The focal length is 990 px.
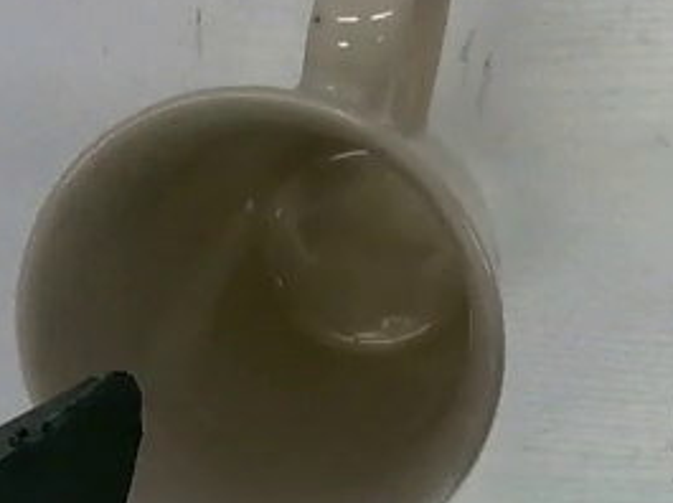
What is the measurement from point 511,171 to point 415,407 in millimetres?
82

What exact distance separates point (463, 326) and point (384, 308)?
27 mm

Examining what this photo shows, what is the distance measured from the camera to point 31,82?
13.08 inches

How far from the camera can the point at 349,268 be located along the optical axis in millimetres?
313

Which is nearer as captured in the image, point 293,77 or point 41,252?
point 41,252

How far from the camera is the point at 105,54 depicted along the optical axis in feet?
1.067

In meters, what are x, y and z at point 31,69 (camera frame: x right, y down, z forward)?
(-0.096, -0.058, 0.332)

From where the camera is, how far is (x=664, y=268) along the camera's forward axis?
0.296m

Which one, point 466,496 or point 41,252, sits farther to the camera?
point 466,496

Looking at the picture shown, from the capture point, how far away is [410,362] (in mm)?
298

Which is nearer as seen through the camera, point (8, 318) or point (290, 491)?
point (290, 491)

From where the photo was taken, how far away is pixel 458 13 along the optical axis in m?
0.299

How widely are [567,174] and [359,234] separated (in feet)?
0.220

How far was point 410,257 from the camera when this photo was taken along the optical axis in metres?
0.308

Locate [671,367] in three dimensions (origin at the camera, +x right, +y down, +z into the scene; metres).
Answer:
(0.105, 0.036, 0.300)

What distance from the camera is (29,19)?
12.95 inches

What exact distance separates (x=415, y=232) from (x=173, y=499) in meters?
0.132
